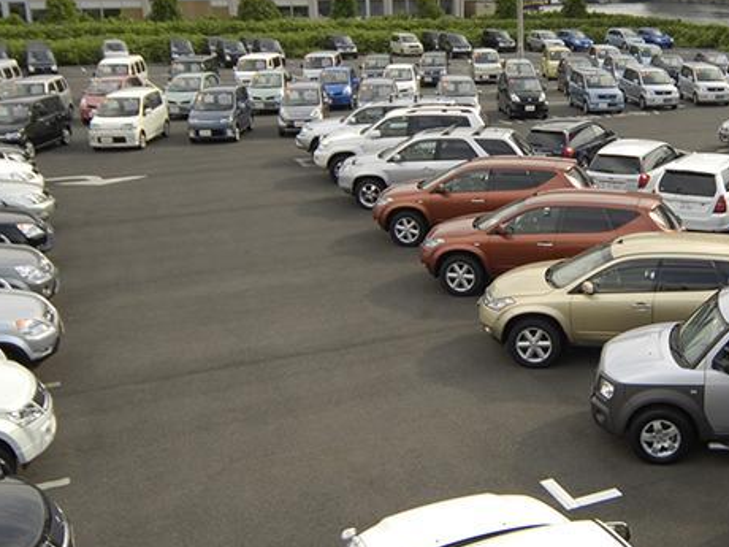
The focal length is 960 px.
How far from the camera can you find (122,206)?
22303mm

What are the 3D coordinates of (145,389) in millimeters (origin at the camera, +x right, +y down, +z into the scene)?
(-2494, 1360, 12462)

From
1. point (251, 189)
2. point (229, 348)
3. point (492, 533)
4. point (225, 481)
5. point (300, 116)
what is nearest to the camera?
point (492, 533)

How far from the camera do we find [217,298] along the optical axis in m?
15.7

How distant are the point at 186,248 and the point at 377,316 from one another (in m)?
5.58

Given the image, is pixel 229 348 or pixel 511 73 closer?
pixel 229 348

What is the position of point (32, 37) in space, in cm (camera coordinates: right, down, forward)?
(-1772, -1321, 5821)

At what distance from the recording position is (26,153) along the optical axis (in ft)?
87.5

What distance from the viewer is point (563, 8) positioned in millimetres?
66350

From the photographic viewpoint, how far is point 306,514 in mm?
9262

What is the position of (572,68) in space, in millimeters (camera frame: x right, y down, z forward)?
(8307, -8214, 37371)

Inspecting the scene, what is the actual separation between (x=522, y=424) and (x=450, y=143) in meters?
9.90

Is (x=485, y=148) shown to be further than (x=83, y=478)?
Yes

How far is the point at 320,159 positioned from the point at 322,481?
14497mm

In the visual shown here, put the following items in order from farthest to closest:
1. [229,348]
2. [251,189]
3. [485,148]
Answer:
[251,189], [485,148], [229,348]

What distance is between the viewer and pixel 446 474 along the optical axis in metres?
9.63

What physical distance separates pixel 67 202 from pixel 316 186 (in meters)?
5.29

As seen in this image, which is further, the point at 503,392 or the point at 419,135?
the point at 419,135

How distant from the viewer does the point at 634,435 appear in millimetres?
9373

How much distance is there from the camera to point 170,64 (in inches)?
2116

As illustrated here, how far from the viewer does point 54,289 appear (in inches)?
595

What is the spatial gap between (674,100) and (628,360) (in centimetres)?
2658

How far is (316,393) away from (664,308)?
429 centimetres
